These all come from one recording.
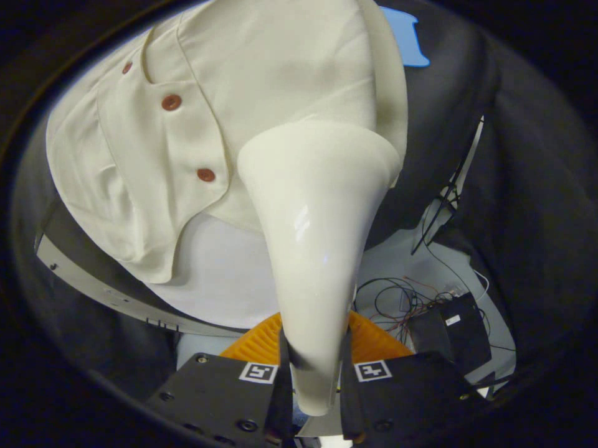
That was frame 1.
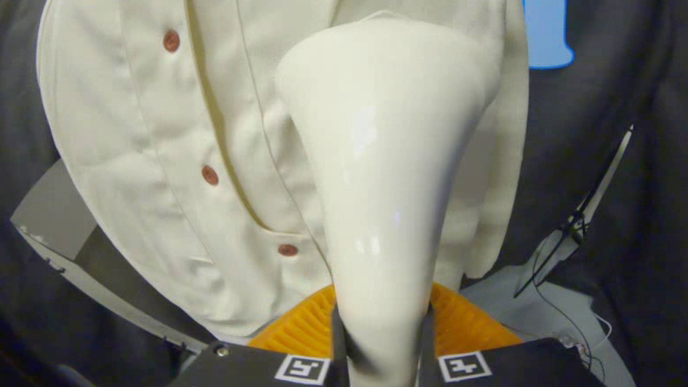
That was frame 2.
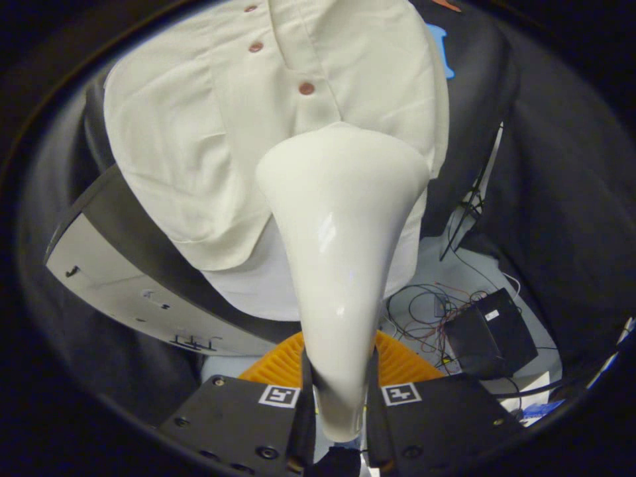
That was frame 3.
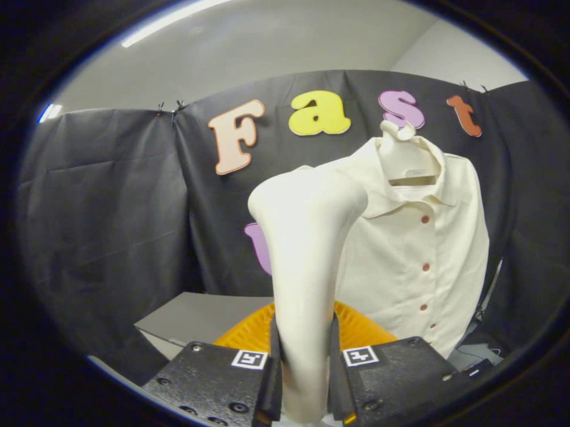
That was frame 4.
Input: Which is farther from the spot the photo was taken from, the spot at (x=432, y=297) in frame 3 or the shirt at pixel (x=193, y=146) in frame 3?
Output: spot at (x=432, y=297) in frame 3
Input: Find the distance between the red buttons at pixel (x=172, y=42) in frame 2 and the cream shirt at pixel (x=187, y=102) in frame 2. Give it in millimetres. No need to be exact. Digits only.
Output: 45
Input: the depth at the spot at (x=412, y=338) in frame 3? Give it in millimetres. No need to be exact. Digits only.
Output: 867
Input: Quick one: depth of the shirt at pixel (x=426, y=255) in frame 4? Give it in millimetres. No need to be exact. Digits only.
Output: 254
